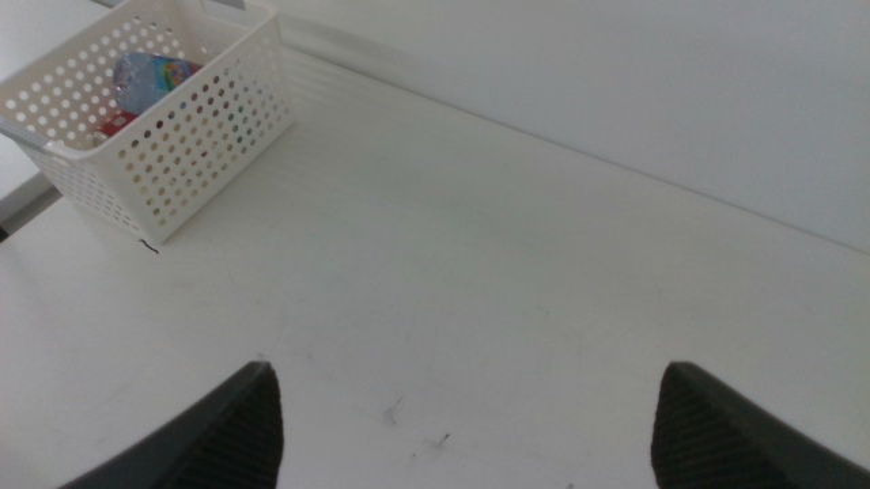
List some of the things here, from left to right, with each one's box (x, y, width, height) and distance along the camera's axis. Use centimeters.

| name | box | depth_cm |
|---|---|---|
| white plastic basket | [0, 0, 292, 242] | 58.7 |
| red package | [92, 110, 44, 37] | 70.8 |
| clear plastic bottle | [113, 53, 88, 62] | 67.3 |

